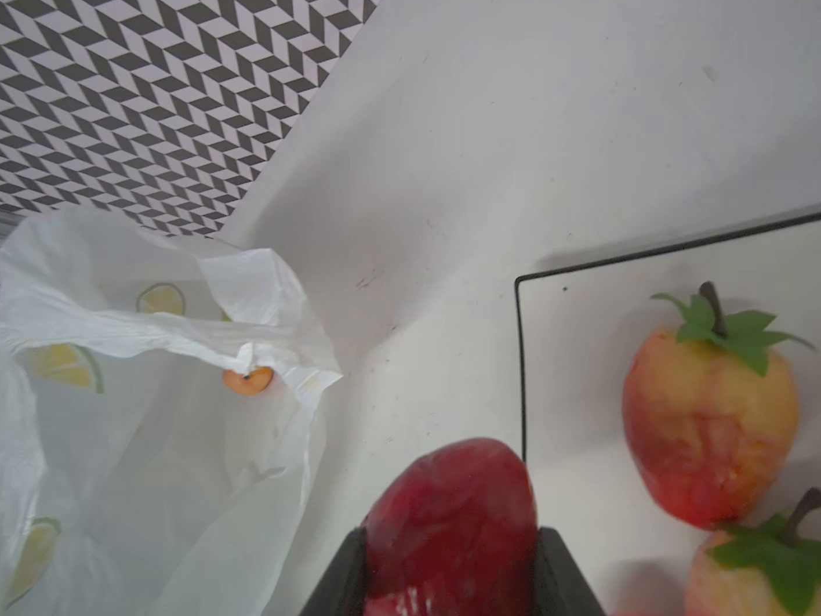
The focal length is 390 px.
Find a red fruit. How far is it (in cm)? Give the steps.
Pixel: (452, 518)
Edge pixels: (366, 550), (534, 550)
Apparent size = 534 - 366 = 168 px
Real size: about 3.5 cm
Distance = focal length * real size / apparent size = 390 * 3.5 / 168 = 8.1 cm
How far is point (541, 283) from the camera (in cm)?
22.1
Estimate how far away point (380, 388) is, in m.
0.299
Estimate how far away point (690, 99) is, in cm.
18.6
